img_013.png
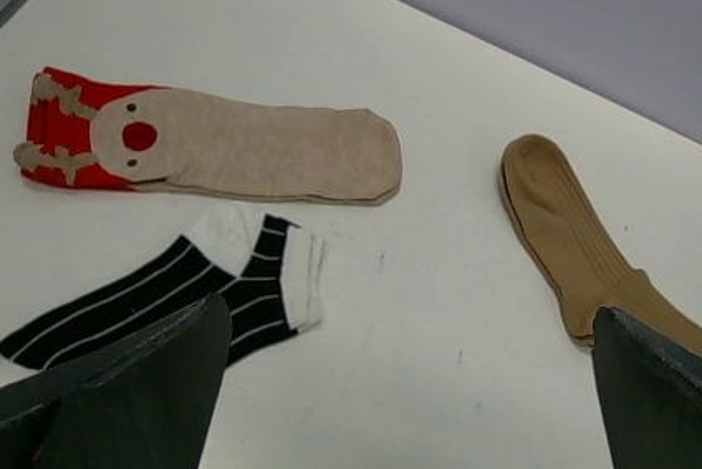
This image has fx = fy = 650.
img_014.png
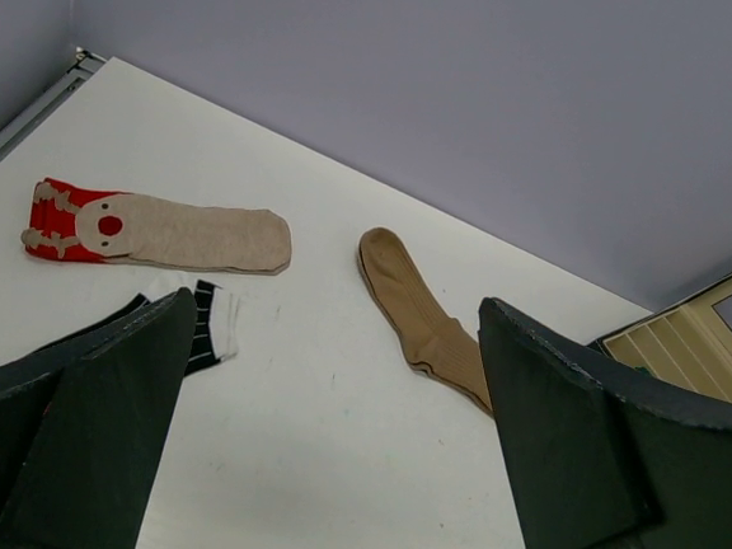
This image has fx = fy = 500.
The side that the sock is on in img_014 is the left.
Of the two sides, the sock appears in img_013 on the left.
